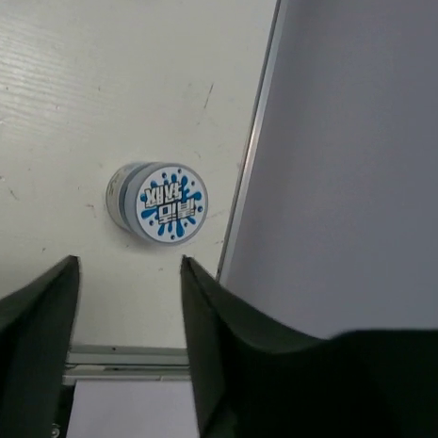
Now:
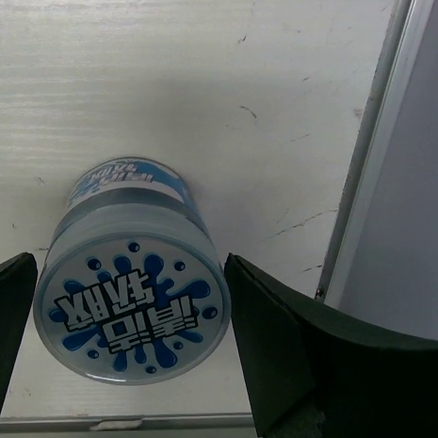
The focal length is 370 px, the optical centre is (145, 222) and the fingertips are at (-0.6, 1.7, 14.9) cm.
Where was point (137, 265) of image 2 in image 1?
[179, 179]
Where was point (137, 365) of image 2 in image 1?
[167, 233]
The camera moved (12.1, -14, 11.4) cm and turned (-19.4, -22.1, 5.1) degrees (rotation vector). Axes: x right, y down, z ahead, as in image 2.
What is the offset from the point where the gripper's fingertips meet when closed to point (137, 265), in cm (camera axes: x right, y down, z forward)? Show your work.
Match in image 1: (179, 179)
Lens distortion: small
With the camera's turn undone = (179, 179) rotated by (19.4, 22.1, -5.1) degrees = (340, 13)
Shift in y = 13 − 265 = -252 px
Pixels from centre = 13 − 222 = -209 px
Depth = (focal length × move down − pixels from centre × move ahead) ÷ shift = (370 × (-14) − (-209) × 11.4) ÷ (-252) = (-5180 − (-2382.6)) ÷ (-252) = -2797.4 ÷ (-252) = 11.1 cm
Right of the camera = (x − centre x) × depth ÷ focal length = (137 − 145) × 11.1 ÷ 370 = -0.2 cm
Down from the camera = (y − centre y) × depth ÷ focal length = (265 − 222) × 11.1 ÷ 370 = 1.3 cm
Offset = (right, down, depth) − fingertips = (-0.2, 1.3, 11.1) − (-0.6, 1.7, 14.9) = (0.4, -0.4, -3.8) cm
Would the fingertips close on that exact spot? no
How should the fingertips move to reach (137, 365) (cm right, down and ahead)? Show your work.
Match in image 1: (167, 233)
Lens distortion: small
With the camera's turn undone = (167, 233) rotated by (19.4, 22.1, -5.1) degrees = (323, 87)
Shift in y = 87 − 365 = -278 px
Pixels from centre = 87 − 222 = -135 px
Depth = (focal length × move down − pixels from centre × move ahead) ÷ shift = (370 × (-14) − (-135) × 11.4) ÷ (-278) = (-5180 − (-1539)) ÷ (-278) = -3641 ÷ (-278) = 13.1 cm
Right of the camera = (x − centre x) × depth ÷ focal length = (137 − 145) × 13.1 ÷ 370 = -0.3 cm
Down from the camera = (y − centre y) × depth ÷ focal length = (365 − 222) × 13.1 ÷ 370 = 5.1 cm
Offset = (right, down, depth) − fingertips = (-0.3, 5.1, 13.1) − (-0.6, 1.7, 14.9) = (0.3, 3.4, -1.8) cm
Would the fingertips close on that exact spot? maybe
